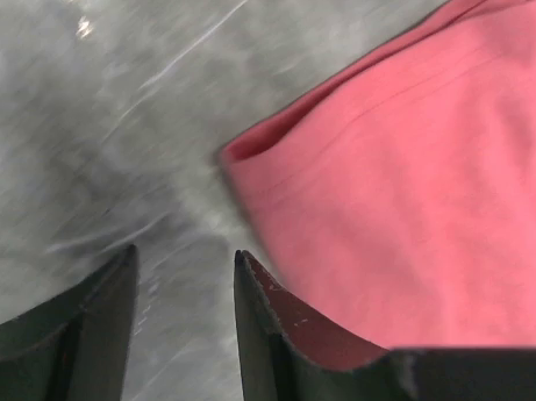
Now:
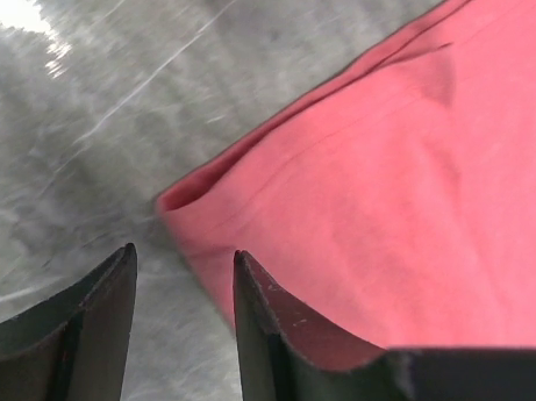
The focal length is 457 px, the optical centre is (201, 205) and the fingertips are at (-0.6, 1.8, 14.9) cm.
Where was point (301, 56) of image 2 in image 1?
[379, 4]
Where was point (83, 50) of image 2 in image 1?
out of view
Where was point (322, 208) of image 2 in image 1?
[387, 170]
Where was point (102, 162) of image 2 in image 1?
[169, 108]
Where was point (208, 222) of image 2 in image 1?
[271, 177]
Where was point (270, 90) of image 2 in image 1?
[344, 39]
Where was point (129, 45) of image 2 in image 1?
out of view
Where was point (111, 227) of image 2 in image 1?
[173, 177]
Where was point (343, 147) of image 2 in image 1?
[413, 105]
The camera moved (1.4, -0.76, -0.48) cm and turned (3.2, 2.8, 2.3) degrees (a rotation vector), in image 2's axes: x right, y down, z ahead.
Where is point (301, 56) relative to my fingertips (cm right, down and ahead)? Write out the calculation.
Match in image 1: (379, 4)
Lens distortion: small
Corrected for the turn = (379, 4) rotated by (-3.2, -2.8, -2.3) degrees = (343, 31)
Disparity in x = 343 - 301 = 42 px
Pixels from centre = 343 - 201 = 142 px
Depth = (focal length · move right - pixels from centre · move ahead) / disparity = (457 · 1.4 - 142 · (-0.48)) / 42 = (639.8 - (-68.16)) / 42 = 707.96 / 42 = 16.9 cm
Right of the camera = (x - centre x) · depth / focal length = (301 - 201) · 16.9 / 457 = 3.7 cm
Down from the camera = (y - centre y) · depth / focal length = (56 - 205) · 16.9 / 457 = -5.5 cm
From the fingertips = (right, down, depth) - fingertips = (3.7, -5.5, 16.9) - (-0.6, 1.8, 14.9) = (4.3, -7.3, 2.0) cm
Between the fingers? no
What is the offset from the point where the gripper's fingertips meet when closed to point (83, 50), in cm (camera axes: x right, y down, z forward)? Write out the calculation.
Match in image 1: out of view, so can't triangulate
Depth by eye ≈ 13.4 cm
Right of the camera = (x - centre x) · depth / focal length = (83 - 201) · 13.4 / 457 = -3.5 cm
Down from the camera = (y - centre y) · depth / focal length = (50 - 205) · 13.4 / 457 = -4.5 cm
From the fingertips = (right, down, depth) - fingertips = (-3.5, -4.5, 13.4) - (-0.6, 1.8, 14.9) = (-2.9, -6.3, -1.5) cm
Between the fingers? no
